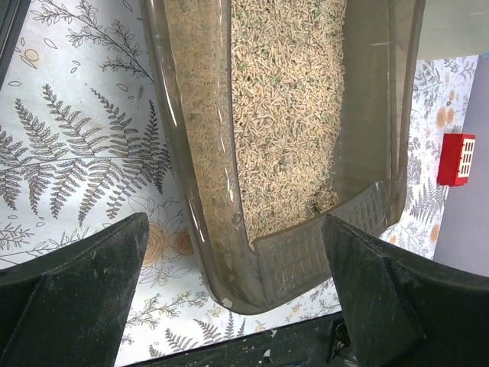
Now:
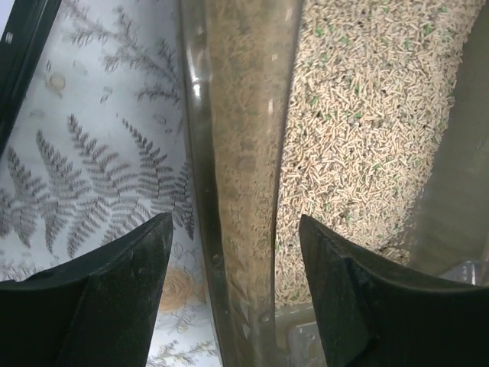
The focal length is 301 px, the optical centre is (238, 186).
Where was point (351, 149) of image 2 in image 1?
[278, 106]
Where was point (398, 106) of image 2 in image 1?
[306, 73]
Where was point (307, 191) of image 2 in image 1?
[250, 143]
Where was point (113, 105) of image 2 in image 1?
[82, 76]
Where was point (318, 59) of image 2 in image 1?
[241, 36]
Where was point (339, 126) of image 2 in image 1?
[265, 87]
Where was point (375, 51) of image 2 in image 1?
[282, 31]
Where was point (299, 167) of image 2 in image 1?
[240, 123]
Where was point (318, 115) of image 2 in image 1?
[249, 79]
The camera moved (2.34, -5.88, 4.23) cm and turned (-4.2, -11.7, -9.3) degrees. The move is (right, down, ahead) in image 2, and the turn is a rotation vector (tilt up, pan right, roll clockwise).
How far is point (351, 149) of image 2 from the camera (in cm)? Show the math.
Match in image 1: (278, 106)
Lens distortion: small
Without the rotation = (278, 106) rotated by (4.2, 11.7, 9.3) degrees = (360, 90)
Parallax in y = 90 − 149 = -59 px
Pixels from centre = 90 − 186 = -96 px
Depth = (focal length × move down − pixels from centre × move ahead) ÷ parallax = (301 × (-5.88) − (-96) × 4.23) ÷ (-59) = (-1769.88 − (-406.08)) ÷ (-59) = -1363.8 ÷ (-59) = 23.1 cm
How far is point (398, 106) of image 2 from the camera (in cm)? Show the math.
Match in image 1: (306, 73)
Lens distortion: small
Without the rotation = (306, 73) rotated by (4.2, 11.7, 9.3) degrees = (400, 56)
Parallax in y = 56 − 106 = -50 px
Pixels from centre = 56 − 186 = -130 px
Depth = (focal length × move down − pixels from centre × move ahead) ÷ parallax = (301 × (-5.88) − (-130) × 4.23) ÷ (-50) = (-1769.88 − (-549.9)) ÷ (-50) = -1219.98 ÷ (-50) = 24.4 cm
